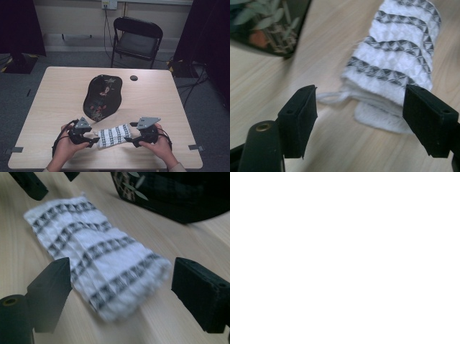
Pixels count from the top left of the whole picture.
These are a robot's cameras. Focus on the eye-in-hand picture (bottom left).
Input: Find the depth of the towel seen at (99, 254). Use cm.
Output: Its depth is about 14.2 cm.
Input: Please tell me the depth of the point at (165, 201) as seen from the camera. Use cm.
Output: It's roughly 19.7 cm from the lens.
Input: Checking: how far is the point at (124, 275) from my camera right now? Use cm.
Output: Roughly 13.1 cm from the viewpoint.
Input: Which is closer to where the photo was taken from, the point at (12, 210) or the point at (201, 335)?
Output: I'd say the point at (201, 335).
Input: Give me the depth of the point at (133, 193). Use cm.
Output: Approximately 21.2 cm.
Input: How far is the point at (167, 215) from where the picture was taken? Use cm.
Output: Roughly 21.1 cm from the viewpoint.
